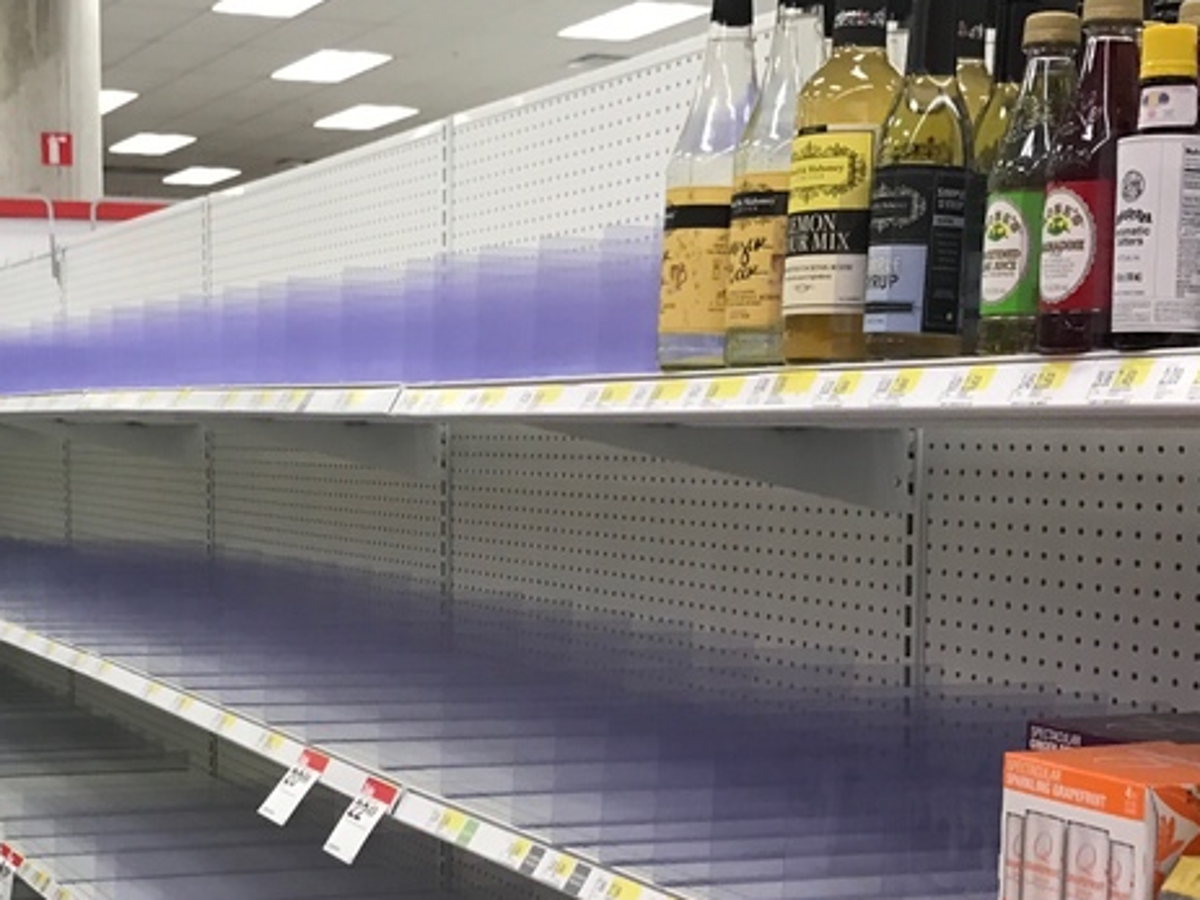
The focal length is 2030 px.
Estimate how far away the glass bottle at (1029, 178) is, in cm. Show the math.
Edge pixels: (1049, 9), (997, 355)
Real size ≈ 21.1 cm
Size in pixels = √((1049 - 997)² + (355 - 9)²) = 350 px
Depth = focal length × real size / size in pixels = 2030 × 21.1 / 350 = 122.4 cm
